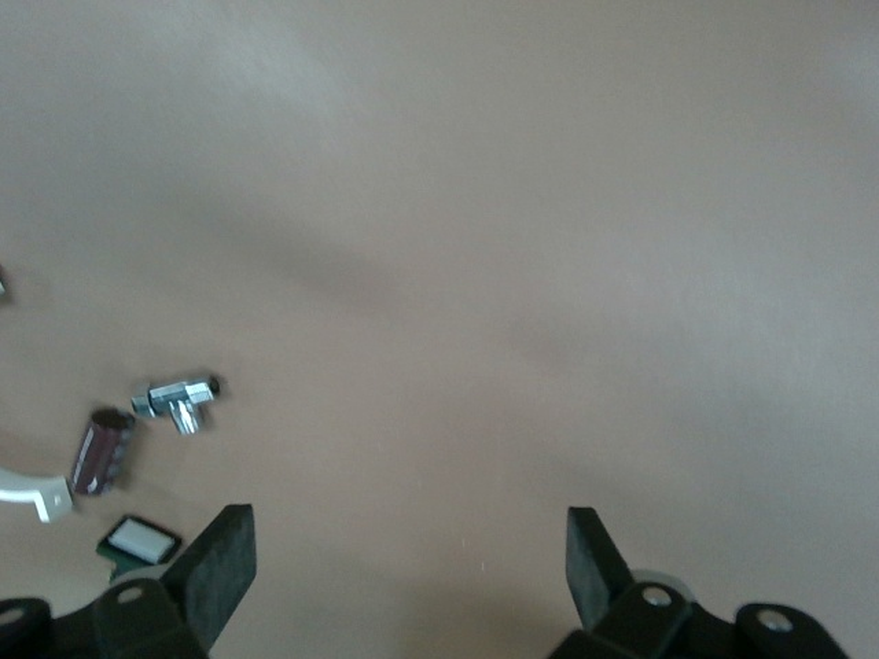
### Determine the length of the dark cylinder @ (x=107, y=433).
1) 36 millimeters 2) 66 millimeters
2

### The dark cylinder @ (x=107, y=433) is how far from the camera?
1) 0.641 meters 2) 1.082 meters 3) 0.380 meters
3

